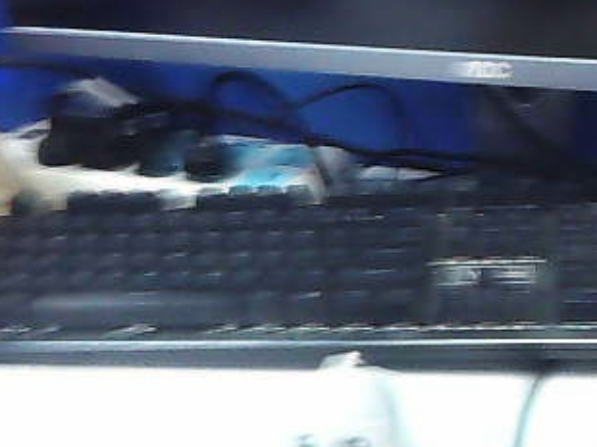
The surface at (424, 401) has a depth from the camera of forty-four centimetres.
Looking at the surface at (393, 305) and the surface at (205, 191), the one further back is the surface at (205, 191).
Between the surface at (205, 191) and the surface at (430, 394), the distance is twenty-one centimetres.
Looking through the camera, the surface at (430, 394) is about forty-four centimetres away.
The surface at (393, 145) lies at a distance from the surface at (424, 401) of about twenty-eight centimetres.
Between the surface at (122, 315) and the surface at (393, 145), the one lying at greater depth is the surface at (393, 145).
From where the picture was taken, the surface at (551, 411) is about forty-two centimetres away.
